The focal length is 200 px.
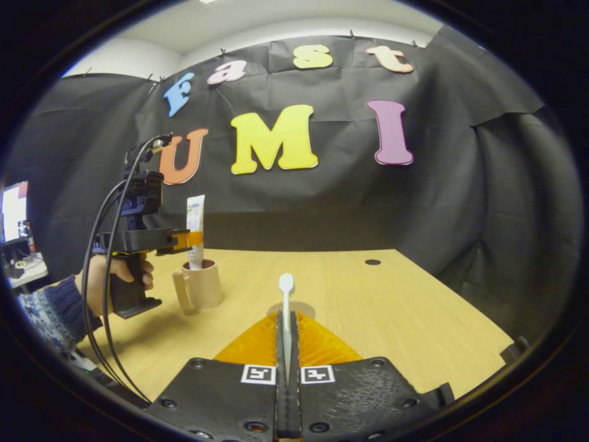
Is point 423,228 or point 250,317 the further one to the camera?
point 423,228

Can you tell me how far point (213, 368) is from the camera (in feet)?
0.192

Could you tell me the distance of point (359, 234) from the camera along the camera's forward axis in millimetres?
711

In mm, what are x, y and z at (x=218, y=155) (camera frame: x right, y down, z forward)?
(-325, -326, 774)

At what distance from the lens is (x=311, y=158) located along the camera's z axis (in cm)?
69.1

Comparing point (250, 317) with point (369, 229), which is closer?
point (250, 317)

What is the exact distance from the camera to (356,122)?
0.639m

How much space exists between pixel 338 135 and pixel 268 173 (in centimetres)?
31.1

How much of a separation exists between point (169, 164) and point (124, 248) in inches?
36.40

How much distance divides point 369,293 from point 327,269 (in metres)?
0.178

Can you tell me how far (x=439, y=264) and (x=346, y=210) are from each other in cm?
47.6

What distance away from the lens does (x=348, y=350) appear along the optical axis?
0.084m

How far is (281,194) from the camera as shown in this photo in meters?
0.726

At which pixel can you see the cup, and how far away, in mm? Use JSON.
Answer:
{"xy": [201, 285], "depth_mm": 299}

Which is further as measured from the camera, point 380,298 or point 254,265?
point 254,265

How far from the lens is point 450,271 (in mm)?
633

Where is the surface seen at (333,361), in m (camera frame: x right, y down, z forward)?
(0.020, 0.078, 0.073)

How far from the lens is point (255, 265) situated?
1.927ft
